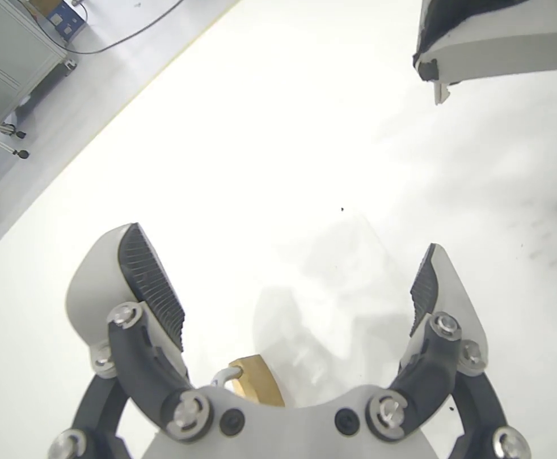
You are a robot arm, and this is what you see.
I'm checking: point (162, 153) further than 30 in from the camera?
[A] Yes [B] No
[B]
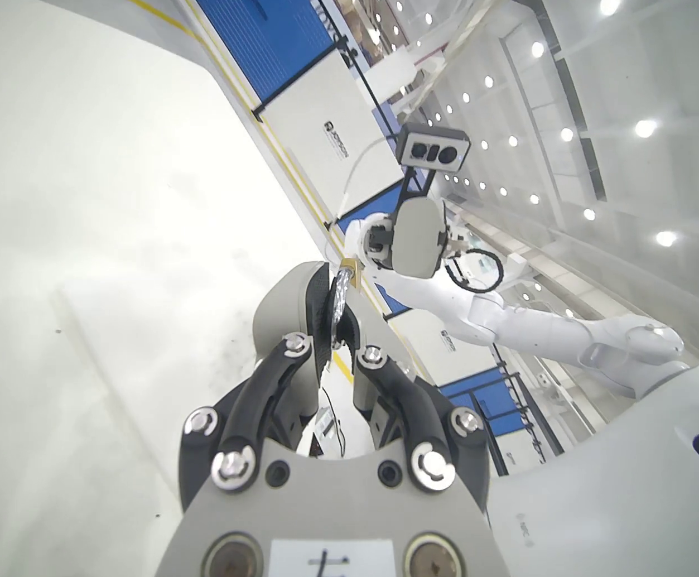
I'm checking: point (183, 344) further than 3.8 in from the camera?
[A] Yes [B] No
[A]
